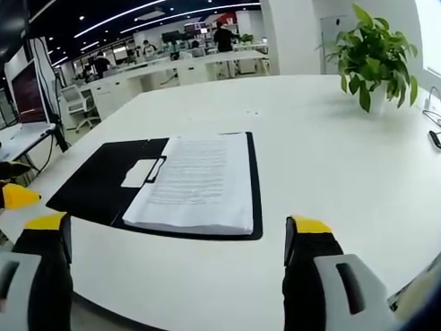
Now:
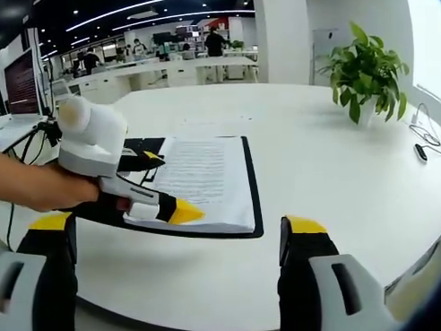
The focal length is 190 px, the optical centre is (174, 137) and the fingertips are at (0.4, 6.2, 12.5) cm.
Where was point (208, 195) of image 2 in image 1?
[206, 195]
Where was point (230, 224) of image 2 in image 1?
[226, 226]
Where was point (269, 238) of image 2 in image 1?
[268, 240]
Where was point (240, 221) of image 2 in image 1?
[237, 222]
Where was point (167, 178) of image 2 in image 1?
[167, 178]
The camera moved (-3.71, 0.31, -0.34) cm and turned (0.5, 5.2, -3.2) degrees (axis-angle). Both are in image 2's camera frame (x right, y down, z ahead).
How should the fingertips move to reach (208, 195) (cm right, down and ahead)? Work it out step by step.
In image 1: (206, 195)
Lens distortion: small
Without the rotation = (206, 195) rotated by (-0.5, -5.2, 3.2) degrees = (185, 197)
Parallax in x = 185 − 208 = -23 px
Pixels from centre = 185 − 174 = 11 px
Depth = (focal length × move right − pixels from centre × move ahead) ÷ parallax = (190 × (-3.71) − 11 × (-0.34)) ÷ (-23) = (-704.9 − (-3.74)) ÷ (-23) = -701.16 ÷ (-23) = 30.5 cm
Right of the camera ≈ 5.7 cm
Down from the camera ≈ 9.6 cm
Offset = (right, down, depth) − fingertips = (5.7, 9.6, 30.5) − (0.4, 6.2, 12.5) = (5.3, 3.4, 18.0) cm
Between the fingers? no
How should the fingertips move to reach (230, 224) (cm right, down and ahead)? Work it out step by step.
In image 1: (226, 226)
Lens distortion: significant, but it mostly cancels in the depth
Without the rotation = (226, 226) rotated by (-0.5, -5.2, 3.2) degrees = (203, 229)
Parallax in x = 203 − 230 = -27 px
Pixels from centre = 203 − 174 = 29 px
Depth = (focal length × move right − pixels from centre × move ahead) ÷ parallax = (190 × (-3.71) − 29 × (-0.34)) ÷ (-27) = (-704.9 − (-9.86)) ÷ (-27) = -695.04 ÷ (-27) = 25.7 cm
Right of the camera ≈ 8.5 cm
Down from the camera ≈ 13.2 cm
Offset = (right, down, depth) − fingertips = (8.5, 13.2, 25.7) − (0.4, 6.2, 12.5) = (8.1, 7.0, 13.2) cm
Between the fingers? no
